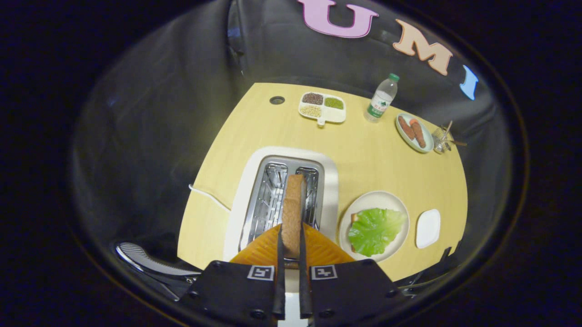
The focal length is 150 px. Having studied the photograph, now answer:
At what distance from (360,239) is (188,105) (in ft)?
2.446

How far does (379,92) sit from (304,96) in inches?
10.75

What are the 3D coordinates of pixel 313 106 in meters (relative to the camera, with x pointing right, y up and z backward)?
(0.061, 0.247, -0.465)

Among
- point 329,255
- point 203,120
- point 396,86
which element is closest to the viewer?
point 329,255

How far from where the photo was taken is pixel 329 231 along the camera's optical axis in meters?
0.151

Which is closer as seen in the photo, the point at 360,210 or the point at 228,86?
the point at 360,210

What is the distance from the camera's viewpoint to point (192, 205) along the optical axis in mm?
320

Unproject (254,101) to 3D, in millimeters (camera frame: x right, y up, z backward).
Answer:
(-158, 306, -509)

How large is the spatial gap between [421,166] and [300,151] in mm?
473

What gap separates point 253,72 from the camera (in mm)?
589

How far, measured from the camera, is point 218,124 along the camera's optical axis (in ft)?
2.114

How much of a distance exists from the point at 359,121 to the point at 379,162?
187mm

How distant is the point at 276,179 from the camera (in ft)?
0.706

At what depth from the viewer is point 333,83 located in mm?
618

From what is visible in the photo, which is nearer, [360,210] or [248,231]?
[248,231]

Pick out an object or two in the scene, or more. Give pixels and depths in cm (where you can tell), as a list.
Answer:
- small white tray (428, 227)
- water bottle (381, 99)
- glass holder (441, 140)
- round white plate (390, 202): 31.6 cm
- white toaster (240, 200): 16.9 cm

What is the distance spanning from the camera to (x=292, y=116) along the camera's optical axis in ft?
1.525

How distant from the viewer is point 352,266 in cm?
6.2
